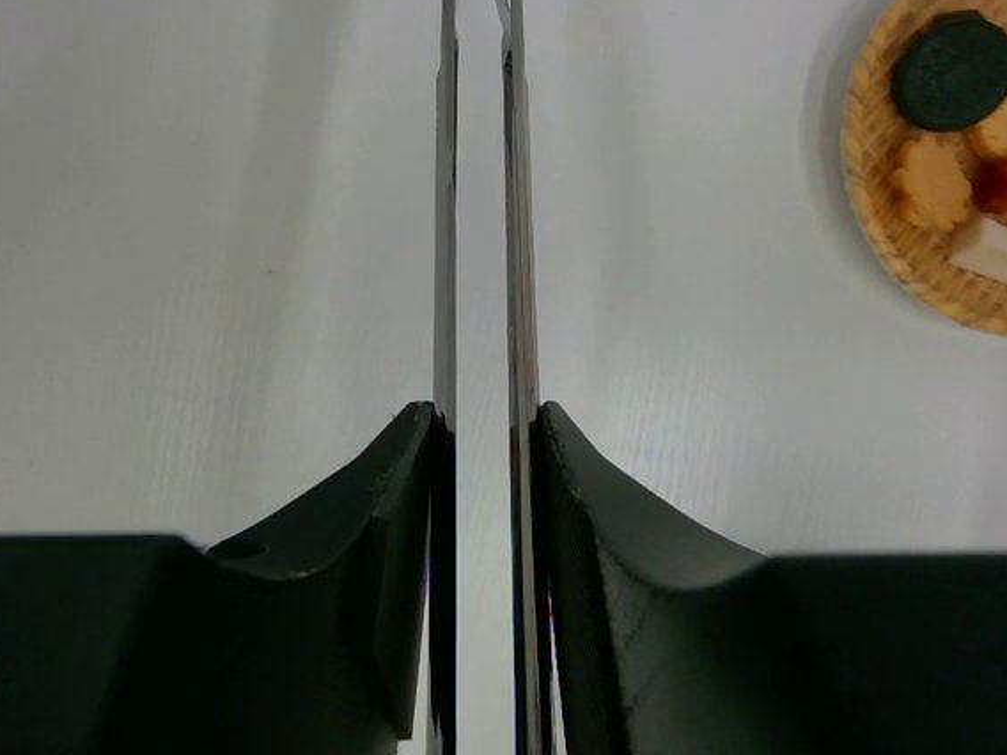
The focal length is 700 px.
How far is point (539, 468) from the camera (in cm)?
11.5
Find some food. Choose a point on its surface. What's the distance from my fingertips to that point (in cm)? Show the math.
Where the fingertips would meet: at (483, 420), depth ≈ 14.9 cm
Food: at (933, 183), depth ≈ 30.2 cm
Ahead = object depth − fingertip depth = 30.2 − 14.9 = 15.3 cm
Right of the fingertips ≈ 19.9 cm
Down from the fingertips ≈ -8.4 cm
Distance = √(ahead² + right² + down²) = √(15.3² + 19.9² + (-8.4)²) = 26.5 cm
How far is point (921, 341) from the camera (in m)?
0.33
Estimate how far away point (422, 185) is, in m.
0.31
